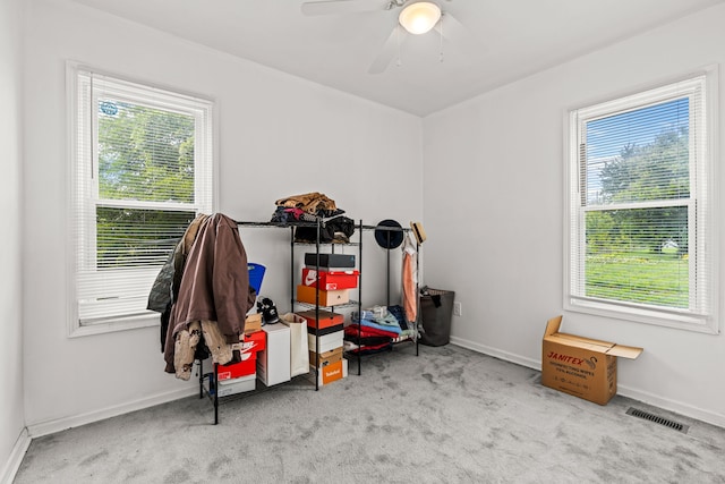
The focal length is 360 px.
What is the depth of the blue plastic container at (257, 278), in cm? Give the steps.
Opposite edges: (261, 263), (256, 294)
Actual span ≈ 23.6 cm
Span in pixels = √((261 − 256)² + (294 − 263)²) = 31 px
Depth = focal length × actual span ÷ span in pixels = 360 × 23.6 ÷ 31 = 274.1 cm
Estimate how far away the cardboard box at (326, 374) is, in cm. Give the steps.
Opposite edges: (309, 373), (347, 366)
Actual span ≈ 31.1 cm
Span in pixels = √((347 − 309)² + (373 − 366)²) = 39 px
Depth = focal length × actual span ÷ span in pixels = 360 × 31.1 ÷ 39 = 287.1 cm
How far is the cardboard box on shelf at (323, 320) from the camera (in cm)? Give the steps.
Opposite edges: (297, 314), (343, 316)
Actual span ≈ 37.3 cm
Span in pixels = √((343 − 297)² + (316 − 314)²) = 46 px
Depth = focal length × actual span ÷ span in pixels = 360 × 37.3 ÷ 46 = 291.9 cm
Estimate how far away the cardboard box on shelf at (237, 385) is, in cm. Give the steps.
Opposite edges: (218, 388), (256, 383)
Actual span ≈ 26.4 cm
Span in pixels = √((256 − 218)² + (388 − 383)²) = 38 px
Depth = focal length × actual span ÷ span in pixels = 360 × 26.4 ÷ 38 = 250.1 cm
